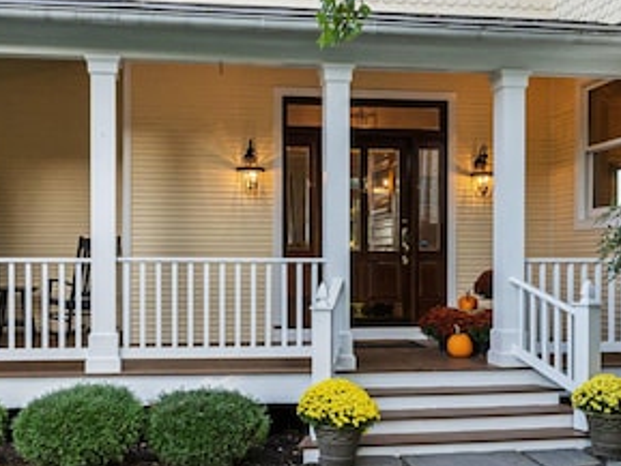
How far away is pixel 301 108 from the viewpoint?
8.54 metres

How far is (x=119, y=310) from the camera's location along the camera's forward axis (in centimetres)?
734

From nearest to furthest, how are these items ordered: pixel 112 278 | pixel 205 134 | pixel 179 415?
1. pixel 179 415
2. pixel 112 278
3. pixel 205 134

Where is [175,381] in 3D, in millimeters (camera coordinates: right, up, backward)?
(-1097, -1198, -5919)

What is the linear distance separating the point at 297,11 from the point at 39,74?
423 cm

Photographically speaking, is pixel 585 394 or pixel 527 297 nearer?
pixel 585 394

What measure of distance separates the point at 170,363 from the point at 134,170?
2683 millimetres

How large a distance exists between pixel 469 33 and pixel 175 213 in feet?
12.1

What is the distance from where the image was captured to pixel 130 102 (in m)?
8.02

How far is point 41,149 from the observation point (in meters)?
8.87

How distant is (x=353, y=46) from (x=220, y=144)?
240 cm

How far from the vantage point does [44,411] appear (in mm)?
4948

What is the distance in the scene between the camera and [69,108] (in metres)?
8.98

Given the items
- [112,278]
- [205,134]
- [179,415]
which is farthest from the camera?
[205,134]

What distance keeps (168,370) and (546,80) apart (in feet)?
19.0

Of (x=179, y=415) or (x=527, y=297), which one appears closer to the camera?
(x=179, y=415)

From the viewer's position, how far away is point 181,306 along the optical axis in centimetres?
815

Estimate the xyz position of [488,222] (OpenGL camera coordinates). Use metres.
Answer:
(2.07, 0.12, -8.76)

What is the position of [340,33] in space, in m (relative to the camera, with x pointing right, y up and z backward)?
(0.21, 1.45, -5.46)

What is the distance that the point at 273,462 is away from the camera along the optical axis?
5.40 meters

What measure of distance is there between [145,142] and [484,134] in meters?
3.90

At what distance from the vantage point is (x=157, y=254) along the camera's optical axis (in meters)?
8.15

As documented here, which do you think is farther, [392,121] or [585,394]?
[392,121]
